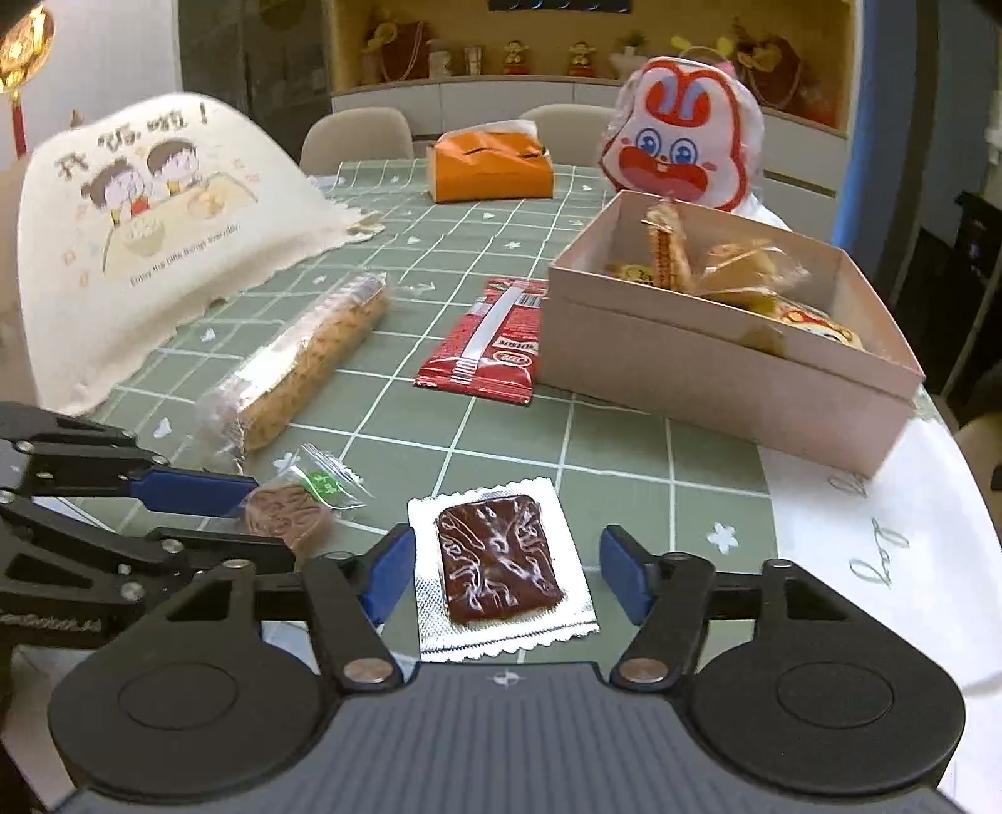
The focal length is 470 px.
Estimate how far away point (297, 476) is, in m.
0.20
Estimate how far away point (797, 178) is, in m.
1.05
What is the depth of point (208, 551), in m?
0.12
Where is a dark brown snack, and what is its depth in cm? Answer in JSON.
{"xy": [495, 552], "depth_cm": 16.7}
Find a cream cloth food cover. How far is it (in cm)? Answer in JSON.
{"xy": [158, 210], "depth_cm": 29.4}
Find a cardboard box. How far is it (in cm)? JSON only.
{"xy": [714, 365], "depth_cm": 20.6}
